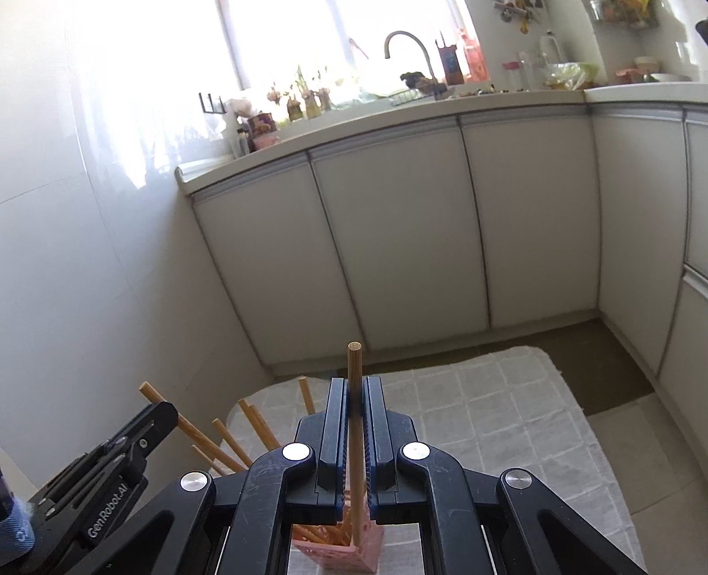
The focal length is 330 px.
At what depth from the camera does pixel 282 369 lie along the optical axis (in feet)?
3.624

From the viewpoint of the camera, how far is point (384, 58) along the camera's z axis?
861 mm

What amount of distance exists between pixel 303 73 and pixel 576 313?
1.400 meters

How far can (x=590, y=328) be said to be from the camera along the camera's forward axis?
0.910 m

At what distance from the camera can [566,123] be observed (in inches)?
25.28

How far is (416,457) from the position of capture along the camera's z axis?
2.48 inches

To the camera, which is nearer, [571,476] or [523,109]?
[571,476]

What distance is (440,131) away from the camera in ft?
2.333

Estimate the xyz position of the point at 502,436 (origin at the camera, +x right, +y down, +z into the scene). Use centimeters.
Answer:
(19.8, 18.7, 38.6)

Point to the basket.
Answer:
[350, 549]

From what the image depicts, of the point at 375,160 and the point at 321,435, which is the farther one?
the point at 375,160

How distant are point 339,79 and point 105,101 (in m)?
0.941

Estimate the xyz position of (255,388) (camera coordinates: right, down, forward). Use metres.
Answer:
(-0.329, 0.298, 1.031)

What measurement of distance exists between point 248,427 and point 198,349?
14.59 inches

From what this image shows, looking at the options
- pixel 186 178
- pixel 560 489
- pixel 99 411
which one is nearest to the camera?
pixel 560 489

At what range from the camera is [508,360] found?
1.646 ft

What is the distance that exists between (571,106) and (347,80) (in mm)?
900

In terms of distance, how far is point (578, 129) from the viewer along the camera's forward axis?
641mm
